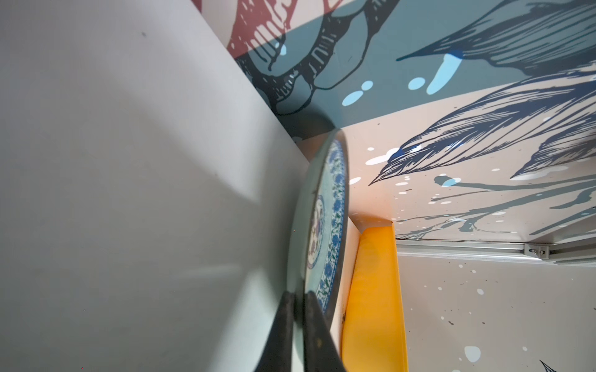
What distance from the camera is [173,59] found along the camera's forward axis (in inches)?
2.82

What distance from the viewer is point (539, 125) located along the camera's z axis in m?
0.169

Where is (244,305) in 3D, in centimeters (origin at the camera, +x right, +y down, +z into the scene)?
(-2.4, 5.3, 9.6)

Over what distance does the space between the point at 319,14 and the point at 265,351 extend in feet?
0.426

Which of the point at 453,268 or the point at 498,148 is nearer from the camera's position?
the point at 498,148

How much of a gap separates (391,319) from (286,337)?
0.807 feet

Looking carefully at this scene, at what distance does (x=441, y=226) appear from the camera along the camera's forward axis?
474 millimetres

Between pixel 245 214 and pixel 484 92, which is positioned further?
pixel 484 92

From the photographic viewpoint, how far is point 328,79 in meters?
0.134

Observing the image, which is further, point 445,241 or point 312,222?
point 445,241

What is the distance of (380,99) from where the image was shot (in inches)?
5.87

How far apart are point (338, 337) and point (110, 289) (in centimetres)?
26.5

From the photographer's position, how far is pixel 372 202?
0.362m

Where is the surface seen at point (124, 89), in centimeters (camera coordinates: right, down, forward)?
(-4.7, -2.3, 5.7)

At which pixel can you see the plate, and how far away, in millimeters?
(325, 225), 184 millimeters

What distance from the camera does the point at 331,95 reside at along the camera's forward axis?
0.146 metres

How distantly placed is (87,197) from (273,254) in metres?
0.090

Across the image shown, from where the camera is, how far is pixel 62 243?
4.4 centimetres
